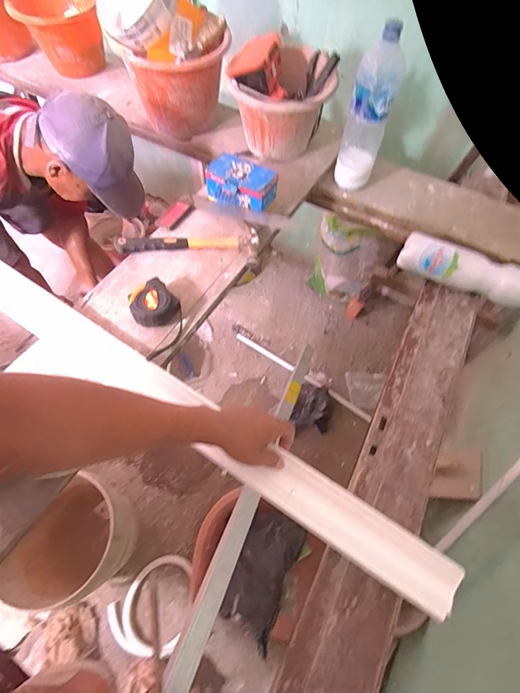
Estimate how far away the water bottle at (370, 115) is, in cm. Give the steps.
Edge pixels: (399, 19), (343, 190)
Physical size ≈ 38.1 cm
Apparent size = √((399 - 343)² + (190 - 19)²) = 180 px
Focal length ≈ 340 px
Distance = focal length × physical size / apparent size = 340 × 38.1 / 180 = 72.0 cm
